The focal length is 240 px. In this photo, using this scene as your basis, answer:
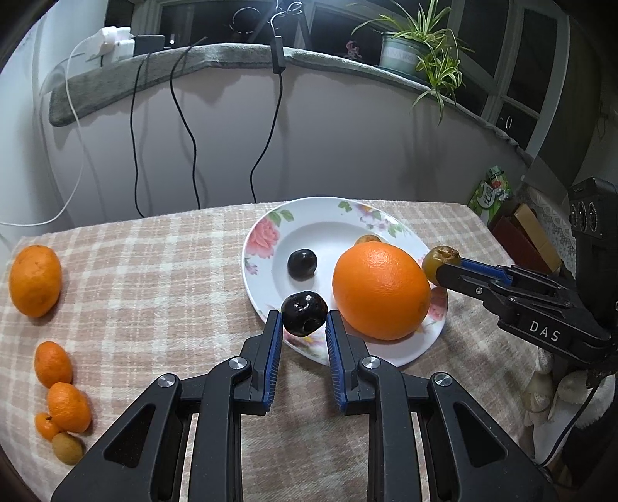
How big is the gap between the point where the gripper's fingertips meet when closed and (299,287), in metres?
0.068

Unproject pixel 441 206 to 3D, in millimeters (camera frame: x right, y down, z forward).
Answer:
(249, -91, 373)

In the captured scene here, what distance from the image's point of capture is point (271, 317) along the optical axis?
112 mm

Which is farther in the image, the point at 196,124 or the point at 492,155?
the point at 492,155

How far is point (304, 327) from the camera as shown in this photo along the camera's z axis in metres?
0.117

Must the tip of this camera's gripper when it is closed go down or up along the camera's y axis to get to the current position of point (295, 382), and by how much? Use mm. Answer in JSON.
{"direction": "down", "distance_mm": 52}

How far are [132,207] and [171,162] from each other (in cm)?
13.4

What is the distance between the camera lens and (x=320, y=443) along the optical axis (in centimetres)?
11.8

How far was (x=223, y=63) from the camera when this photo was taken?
253 millimetres

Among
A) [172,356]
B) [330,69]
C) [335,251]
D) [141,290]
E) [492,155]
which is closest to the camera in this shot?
[172,356]

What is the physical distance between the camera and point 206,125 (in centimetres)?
33.2

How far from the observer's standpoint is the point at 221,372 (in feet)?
0.237

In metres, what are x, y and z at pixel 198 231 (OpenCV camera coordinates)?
(-0.111, -0.026, 0.231)

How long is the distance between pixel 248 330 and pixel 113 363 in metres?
0.116

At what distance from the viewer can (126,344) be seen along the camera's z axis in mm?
136

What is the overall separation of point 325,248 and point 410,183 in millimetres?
471

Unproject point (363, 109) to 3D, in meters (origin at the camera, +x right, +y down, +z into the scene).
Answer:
(0.114, -0.285, 0.389)

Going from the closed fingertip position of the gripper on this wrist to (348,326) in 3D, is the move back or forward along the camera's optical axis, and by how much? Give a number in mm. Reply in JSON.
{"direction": "forward", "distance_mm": 38}

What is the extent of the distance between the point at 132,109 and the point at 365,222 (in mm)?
390

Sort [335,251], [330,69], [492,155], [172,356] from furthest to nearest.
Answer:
[492,155], [330,69], [335,251], [172,356]

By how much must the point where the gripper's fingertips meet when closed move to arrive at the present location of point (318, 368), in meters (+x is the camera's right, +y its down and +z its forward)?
(0.011, 0.046, 0.027)

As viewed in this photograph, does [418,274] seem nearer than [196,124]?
Yes

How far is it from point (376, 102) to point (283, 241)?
371mm

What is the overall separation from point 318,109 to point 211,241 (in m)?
0.313

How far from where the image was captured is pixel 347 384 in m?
0.071

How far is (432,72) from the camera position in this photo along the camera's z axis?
26.7 centimetres

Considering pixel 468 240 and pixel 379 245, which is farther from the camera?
pixel 468 240
